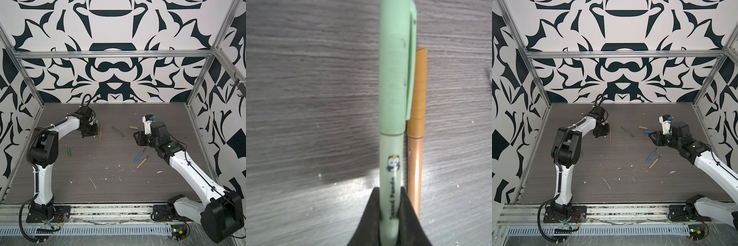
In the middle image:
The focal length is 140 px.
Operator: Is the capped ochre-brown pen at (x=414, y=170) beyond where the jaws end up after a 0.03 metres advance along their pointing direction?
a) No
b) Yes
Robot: a
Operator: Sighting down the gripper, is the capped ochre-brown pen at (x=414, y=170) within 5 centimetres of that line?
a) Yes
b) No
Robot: a
